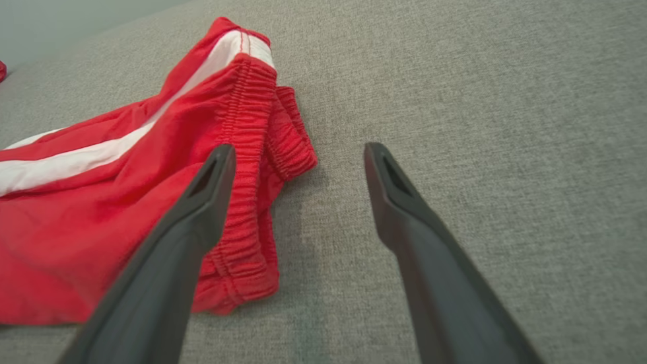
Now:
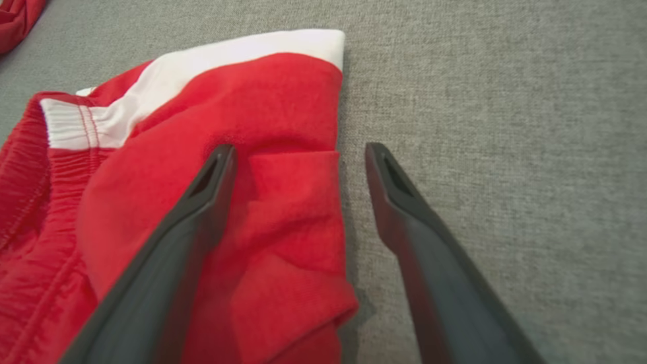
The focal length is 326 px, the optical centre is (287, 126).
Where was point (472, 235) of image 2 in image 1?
hidden
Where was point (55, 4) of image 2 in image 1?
out of view
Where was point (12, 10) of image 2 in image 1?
out of view
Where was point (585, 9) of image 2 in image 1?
[287, 56]
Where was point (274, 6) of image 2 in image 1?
[137, 80]
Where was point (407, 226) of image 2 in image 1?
on the gripper
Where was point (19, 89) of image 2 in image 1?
out of view
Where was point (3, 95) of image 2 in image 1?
out of view
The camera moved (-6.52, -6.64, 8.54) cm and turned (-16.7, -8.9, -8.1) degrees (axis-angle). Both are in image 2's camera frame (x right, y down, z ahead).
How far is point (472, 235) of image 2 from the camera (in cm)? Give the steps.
Match in image 1: hidden, so can't triangulate
Estimated depth ~ 10.0 cm
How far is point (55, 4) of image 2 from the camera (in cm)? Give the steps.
Match in image 1: out of view, so can't triangulate
Estimated depth ~ 31.5 cm
